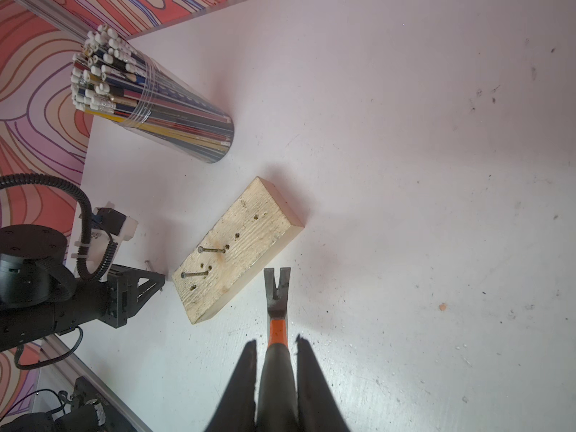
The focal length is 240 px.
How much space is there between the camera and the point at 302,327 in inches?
12.03

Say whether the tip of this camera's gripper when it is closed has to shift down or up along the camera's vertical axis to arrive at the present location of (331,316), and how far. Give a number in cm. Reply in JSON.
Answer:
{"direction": "down", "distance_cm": 6.2}

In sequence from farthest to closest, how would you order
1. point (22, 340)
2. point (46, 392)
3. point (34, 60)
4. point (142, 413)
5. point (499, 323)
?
point (46, 392) > point (34, 60) > point (142, 413) > point (22, 340) > point (499, 323)

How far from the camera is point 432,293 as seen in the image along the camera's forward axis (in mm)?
250

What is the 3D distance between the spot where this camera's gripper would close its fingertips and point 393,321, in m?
0.21

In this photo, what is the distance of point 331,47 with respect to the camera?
330mm

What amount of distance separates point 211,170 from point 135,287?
0.20 meters

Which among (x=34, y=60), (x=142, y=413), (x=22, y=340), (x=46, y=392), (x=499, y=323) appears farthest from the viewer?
(x=46, y=392)

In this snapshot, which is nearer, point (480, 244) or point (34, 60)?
point (480, 244)

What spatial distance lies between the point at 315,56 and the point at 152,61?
0.689 feet

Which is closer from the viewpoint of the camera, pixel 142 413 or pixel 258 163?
pixel 258 163

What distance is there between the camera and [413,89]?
0.915ft

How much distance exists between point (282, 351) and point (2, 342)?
0.35 m

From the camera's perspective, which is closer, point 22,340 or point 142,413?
point 22,340

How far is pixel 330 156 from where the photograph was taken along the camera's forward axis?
1.027 feet

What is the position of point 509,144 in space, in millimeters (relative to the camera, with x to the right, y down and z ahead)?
(209, -63, 236)

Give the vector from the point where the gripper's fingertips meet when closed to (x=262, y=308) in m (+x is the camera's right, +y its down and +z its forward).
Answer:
(-0.033, 0.069, 0.241)

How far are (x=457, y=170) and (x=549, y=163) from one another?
6.7 centimetres

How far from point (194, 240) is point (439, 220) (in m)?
0.35

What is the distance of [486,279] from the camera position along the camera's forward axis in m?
0.23

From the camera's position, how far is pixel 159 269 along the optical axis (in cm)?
44.0

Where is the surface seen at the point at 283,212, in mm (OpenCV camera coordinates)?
(-6, -3, 292)

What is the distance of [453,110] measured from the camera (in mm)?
259

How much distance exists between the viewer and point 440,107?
265 mm

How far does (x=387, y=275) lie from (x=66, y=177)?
2.516 ft

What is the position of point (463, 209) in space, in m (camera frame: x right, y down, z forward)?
(0.174, -0.006, 0.247)

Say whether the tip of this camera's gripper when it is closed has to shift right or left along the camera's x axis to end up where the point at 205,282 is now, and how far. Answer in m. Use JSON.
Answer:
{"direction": "left", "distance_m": 0.113}
